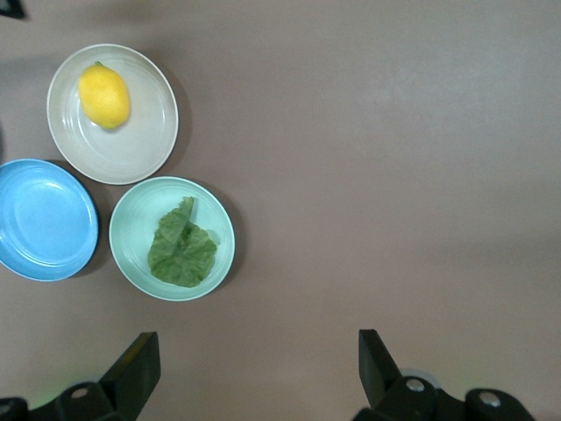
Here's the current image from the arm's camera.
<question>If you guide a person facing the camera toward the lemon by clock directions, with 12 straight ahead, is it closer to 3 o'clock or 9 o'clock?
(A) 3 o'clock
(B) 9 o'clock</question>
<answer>A</answer>
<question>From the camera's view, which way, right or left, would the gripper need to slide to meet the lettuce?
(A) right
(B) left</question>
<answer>B</answer>
